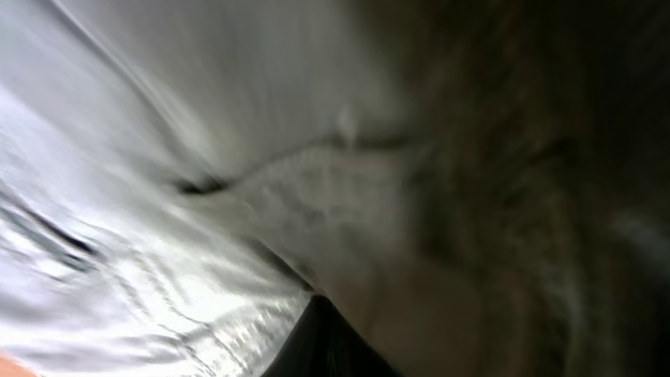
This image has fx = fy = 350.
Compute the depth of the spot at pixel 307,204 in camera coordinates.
8.9 cm
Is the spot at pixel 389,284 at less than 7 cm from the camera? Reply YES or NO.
NO
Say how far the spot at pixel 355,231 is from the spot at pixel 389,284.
2.0 cm
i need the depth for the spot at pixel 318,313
8.0 cm
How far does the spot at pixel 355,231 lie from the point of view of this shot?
9.2 cm
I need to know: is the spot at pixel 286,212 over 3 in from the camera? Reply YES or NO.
YES
